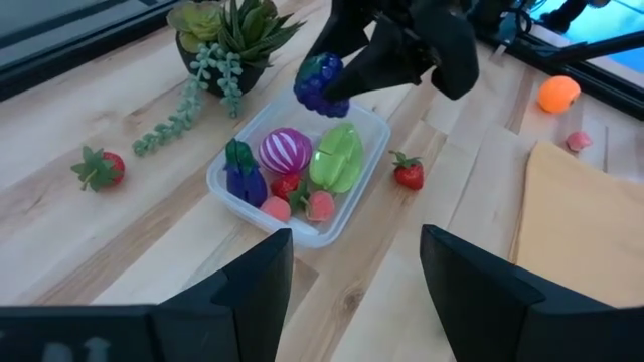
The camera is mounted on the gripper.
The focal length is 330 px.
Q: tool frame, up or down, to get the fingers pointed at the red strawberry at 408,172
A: Down
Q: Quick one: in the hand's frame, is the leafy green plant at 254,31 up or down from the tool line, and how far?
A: Up: 0.088 m
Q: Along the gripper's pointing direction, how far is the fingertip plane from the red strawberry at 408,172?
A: Approximately 0.239 m
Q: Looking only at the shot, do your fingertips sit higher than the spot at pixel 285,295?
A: Yes
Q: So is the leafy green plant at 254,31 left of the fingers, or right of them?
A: Left
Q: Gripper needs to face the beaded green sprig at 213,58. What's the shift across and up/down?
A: Left: 0.126 m, up: 0.063 m
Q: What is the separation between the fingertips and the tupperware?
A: Approximately 0.145 m
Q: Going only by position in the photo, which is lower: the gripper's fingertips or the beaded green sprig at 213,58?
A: The gripper's fingertips
